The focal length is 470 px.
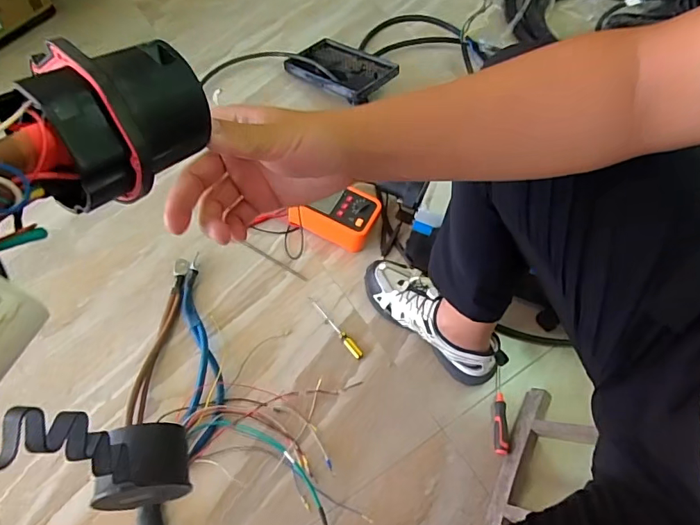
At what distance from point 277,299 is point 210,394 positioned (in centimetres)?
21.1

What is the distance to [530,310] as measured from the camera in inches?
35.00

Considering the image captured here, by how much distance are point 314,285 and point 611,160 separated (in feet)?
2.000

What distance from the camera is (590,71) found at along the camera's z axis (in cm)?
32.8

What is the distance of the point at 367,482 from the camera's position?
0.715m

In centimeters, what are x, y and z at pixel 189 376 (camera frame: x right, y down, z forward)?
(-26.7, 18.9, 78.3)

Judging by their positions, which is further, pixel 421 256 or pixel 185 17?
pixel 185 17

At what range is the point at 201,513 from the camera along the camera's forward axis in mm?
692

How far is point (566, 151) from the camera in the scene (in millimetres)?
354

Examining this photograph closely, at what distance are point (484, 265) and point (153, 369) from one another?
1.779ft

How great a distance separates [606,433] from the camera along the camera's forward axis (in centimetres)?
42.2

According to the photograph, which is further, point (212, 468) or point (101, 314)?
point (101, 314)

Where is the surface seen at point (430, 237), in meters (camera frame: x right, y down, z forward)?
(0.144, -0.044, 0.839)

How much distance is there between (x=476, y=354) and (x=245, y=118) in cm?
56.6

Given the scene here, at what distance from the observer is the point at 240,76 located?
1189mm

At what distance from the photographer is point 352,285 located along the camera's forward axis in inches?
35.43

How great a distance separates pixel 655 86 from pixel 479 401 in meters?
0.598

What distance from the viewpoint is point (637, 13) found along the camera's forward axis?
4.796ft

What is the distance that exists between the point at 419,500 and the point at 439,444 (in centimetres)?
9.2

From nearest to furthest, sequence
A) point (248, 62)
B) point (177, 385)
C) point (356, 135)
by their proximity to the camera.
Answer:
point (356, 135)
point (177, 385)
point (248, 62)

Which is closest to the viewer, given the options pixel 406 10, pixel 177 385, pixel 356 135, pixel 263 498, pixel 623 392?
pixel 356 135

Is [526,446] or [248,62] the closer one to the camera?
[526,446]

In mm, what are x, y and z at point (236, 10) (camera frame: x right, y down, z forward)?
(-317, -703, 1317)
